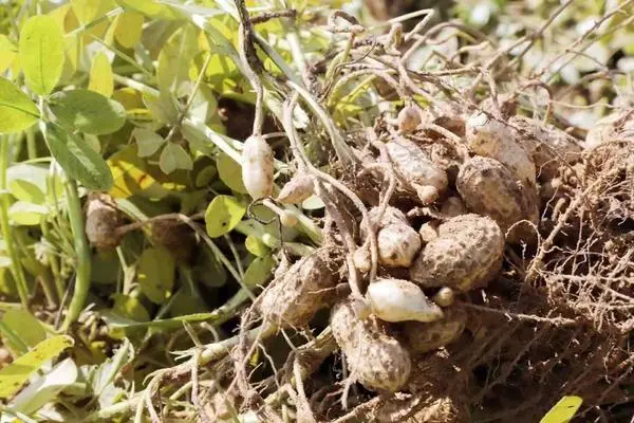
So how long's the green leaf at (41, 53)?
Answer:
Around 30 millimeters.
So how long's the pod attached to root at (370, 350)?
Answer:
Around 36 millimeters.
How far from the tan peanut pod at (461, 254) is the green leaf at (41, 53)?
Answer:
Around 180 millimeters.
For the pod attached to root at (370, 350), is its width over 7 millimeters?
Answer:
Yep.
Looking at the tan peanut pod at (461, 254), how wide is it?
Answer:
Around 25 millimeters.
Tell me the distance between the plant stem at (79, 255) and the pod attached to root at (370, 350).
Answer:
Around 155 millimeters.
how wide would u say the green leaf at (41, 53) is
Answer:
Around 17 millimeters.
